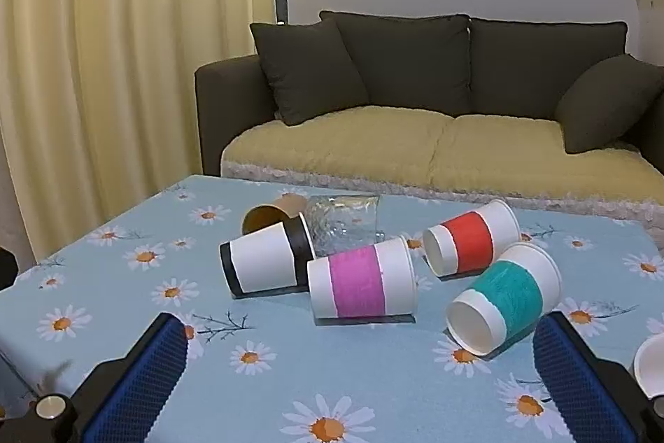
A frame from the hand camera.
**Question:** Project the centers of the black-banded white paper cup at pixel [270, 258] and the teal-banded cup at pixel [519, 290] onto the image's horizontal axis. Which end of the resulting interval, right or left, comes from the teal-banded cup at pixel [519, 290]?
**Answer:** Right

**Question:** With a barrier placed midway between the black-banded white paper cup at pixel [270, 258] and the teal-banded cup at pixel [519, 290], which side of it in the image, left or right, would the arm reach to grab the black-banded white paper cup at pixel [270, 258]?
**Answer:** Left

